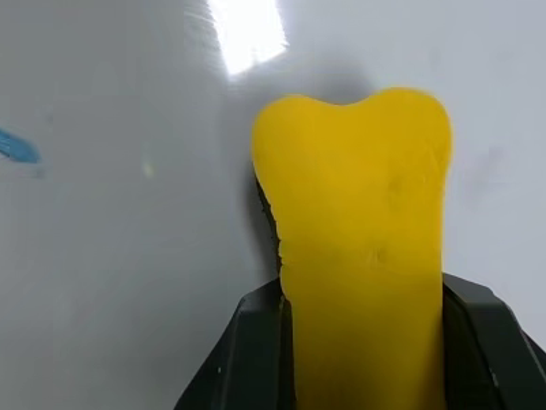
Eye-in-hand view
(1) Estimate how far from the lens the eraser at (356, 289) is. Give it in mm.
Solution: Around 83 mm.
(2) What depth does the camera see pixel (395, 165) at? Give it in mm.
Solution: That's 86 mm.
(3) Need depth of pixel (353, 19) from the camera. Give it in mm.
Solution: Approximately 109 mm.
(4) Less than 60 mm from the camera: is that where pixel (298, 226) is?
Solution: no
(5) distance from camera to pixel (157, 12)? Give it in mm.
Solution: Looks like 102 mm.
(6) So how far away from us is pixel (304, 333) in this picture? Give it in mm.
Solution: Pixel (304, 333) sits about 83 mm away.
(7) i need the depth for pixel (432, 56)
Give it in mm.
Solution: I'd estimate 111 mm.
(8) Distance from the eraser at (356, 289) to pixel (395, 165)? Give it in mm.
Solution: Roughly 21 mm.
